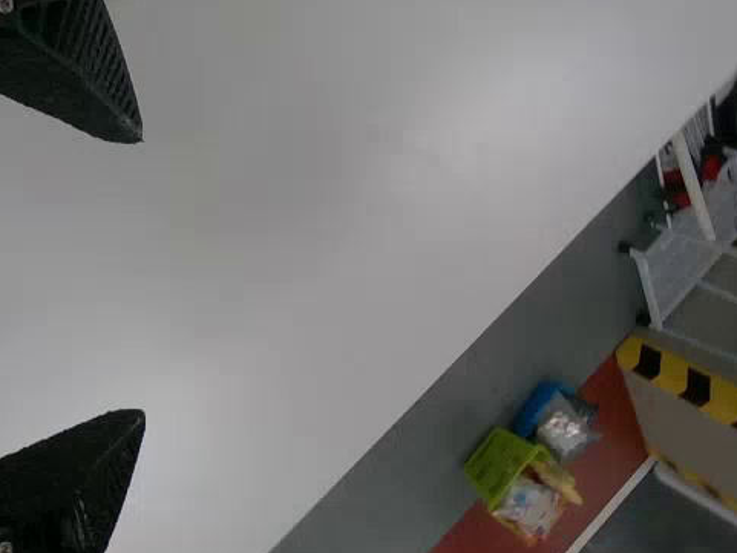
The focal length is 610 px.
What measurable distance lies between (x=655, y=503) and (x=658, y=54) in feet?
10.06

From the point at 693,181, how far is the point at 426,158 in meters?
1.67

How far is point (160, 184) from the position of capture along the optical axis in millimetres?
326

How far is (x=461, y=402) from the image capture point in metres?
1.86

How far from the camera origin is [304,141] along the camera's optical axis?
14.36 inches

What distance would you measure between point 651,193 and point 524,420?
2.840ft

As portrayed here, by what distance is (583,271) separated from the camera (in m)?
1.96

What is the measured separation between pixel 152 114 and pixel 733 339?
2214 millimetres

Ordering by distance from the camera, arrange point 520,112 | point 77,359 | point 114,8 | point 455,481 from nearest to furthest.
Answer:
point 114,8 < point 77,359 < point 520,112 < point 455,481

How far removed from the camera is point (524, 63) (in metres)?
0.44

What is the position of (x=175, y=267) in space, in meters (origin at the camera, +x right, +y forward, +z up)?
(-0.111, 0.349, 0.005)

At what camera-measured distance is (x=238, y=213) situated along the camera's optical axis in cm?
35.8

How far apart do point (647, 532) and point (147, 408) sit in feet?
11.12

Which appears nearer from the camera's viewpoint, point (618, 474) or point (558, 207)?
point (558, 207)

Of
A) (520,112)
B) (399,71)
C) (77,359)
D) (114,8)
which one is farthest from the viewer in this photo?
(520,112)

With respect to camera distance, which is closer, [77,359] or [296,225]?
[77,359]

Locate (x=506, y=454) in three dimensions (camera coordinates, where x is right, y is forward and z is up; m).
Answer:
(0.434, 1.898, -0.562)

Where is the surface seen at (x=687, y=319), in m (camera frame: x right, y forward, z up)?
(1.160, 2.178, -0.157)

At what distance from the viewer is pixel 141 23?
0.956ft

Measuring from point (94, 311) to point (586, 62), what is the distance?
1.310 ft

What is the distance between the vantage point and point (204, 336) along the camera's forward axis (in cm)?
37.6

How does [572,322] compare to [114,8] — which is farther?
[572,322]

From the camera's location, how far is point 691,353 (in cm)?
209.5
